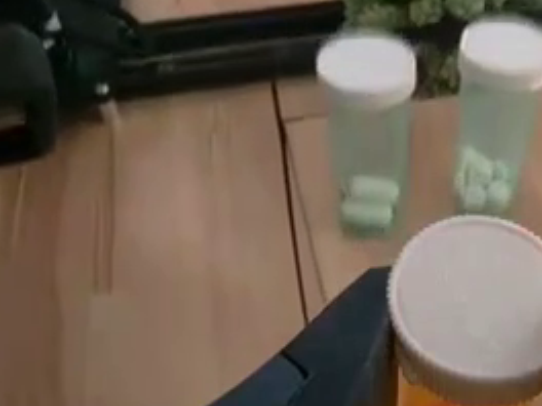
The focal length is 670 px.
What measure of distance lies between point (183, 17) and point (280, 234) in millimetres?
260

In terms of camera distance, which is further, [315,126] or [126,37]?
[126,37]

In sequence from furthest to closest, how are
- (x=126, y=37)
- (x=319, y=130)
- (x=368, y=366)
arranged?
(x=126, y=37) > (x=319, y=130) > (x=368, y=366)

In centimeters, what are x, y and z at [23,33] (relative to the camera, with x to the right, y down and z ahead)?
(-7.4, -5.3, 22.4)

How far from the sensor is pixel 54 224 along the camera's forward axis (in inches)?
17.31

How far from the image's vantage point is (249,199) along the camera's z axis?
43.3 cm

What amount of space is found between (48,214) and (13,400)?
124 millimetres

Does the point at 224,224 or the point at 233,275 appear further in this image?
the point at 224,224

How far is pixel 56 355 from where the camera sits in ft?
1.23

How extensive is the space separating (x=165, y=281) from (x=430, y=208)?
0.22 metres

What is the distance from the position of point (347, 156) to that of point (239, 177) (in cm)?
25.3

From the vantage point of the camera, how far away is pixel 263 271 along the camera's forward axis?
1.292 ft

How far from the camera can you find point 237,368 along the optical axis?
0.35 meters

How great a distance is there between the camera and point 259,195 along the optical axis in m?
0.43

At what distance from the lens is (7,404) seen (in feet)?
1.18

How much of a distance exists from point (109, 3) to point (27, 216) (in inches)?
7.57

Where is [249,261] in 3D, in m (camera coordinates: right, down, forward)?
(-0.010, 0.034, 0.400)

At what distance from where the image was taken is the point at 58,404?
356mm

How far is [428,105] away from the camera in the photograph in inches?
9.95

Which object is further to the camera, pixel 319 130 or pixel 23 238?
pixel 23 238

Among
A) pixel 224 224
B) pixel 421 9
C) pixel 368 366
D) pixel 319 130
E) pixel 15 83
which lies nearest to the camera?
pixel 368 366

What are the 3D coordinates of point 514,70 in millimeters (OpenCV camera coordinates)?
(65, -36, 170)

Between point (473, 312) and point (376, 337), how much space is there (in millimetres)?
15
